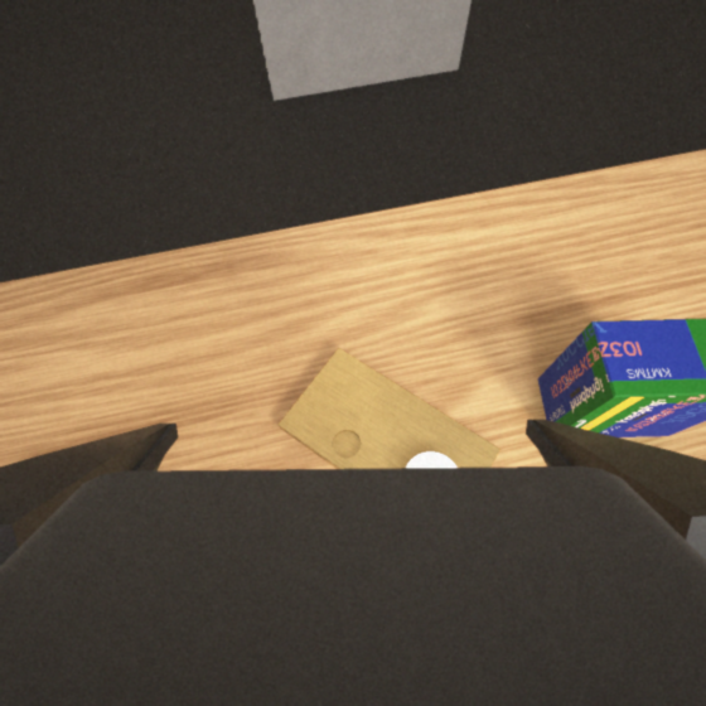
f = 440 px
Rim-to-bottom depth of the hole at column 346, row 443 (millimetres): 4
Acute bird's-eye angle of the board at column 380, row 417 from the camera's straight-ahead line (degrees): 52
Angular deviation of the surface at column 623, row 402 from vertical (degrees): 1
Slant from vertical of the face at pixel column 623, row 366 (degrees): 90
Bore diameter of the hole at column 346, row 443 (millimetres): 16
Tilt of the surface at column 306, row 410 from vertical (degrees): 90
